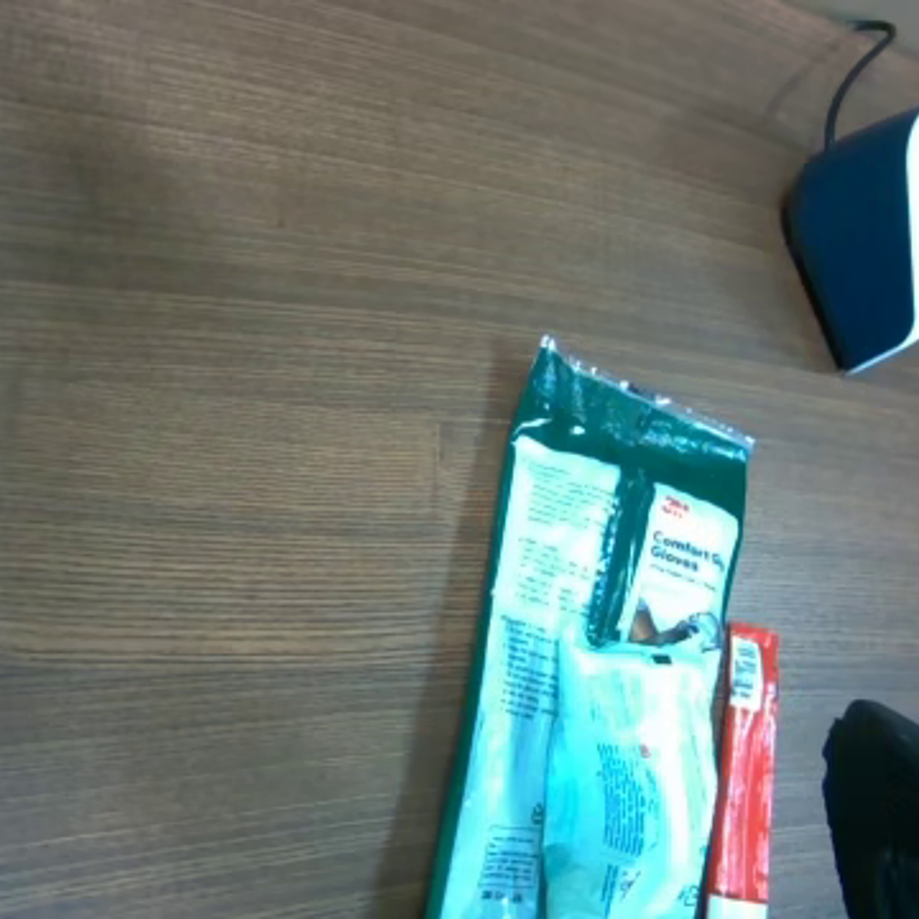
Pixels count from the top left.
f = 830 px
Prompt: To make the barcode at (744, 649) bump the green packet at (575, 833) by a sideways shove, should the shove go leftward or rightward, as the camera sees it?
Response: leftward

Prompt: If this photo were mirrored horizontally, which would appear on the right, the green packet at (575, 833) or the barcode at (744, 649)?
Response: the green packet

